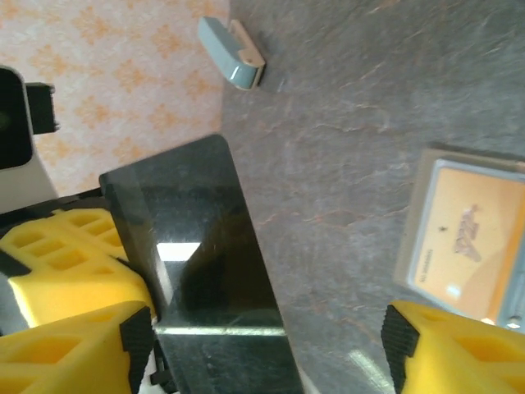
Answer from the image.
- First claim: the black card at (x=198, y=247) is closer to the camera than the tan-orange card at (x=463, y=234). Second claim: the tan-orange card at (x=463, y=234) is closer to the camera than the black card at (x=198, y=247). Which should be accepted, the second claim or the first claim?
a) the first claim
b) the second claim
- a) the first claim
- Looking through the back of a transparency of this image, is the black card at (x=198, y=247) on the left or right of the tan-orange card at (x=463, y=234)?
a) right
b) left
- a) right
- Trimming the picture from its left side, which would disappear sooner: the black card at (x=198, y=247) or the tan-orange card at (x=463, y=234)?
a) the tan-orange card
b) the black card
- b) the black card
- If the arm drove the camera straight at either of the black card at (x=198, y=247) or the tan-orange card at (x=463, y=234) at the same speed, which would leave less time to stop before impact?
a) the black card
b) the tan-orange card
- a) the black card
